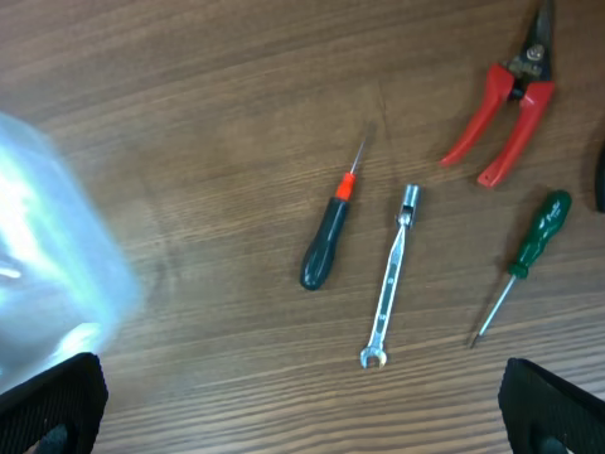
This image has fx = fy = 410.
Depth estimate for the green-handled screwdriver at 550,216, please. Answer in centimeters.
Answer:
about 30.3 centimetres
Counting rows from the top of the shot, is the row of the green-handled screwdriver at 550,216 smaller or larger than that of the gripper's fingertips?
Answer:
smaller
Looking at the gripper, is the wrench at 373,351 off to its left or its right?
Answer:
right
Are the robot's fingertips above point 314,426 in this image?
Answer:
yes
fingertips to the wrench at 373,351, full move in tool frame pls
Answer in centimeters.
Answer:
right: 5.6 centimetres; down: 15.2 centimetres; forward: 18.0 centimetres
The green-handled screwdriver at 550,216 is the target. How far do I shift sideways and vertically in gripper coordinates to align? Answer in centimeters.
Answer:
right: 18.4 centimetres; down: 4.8 centimetres
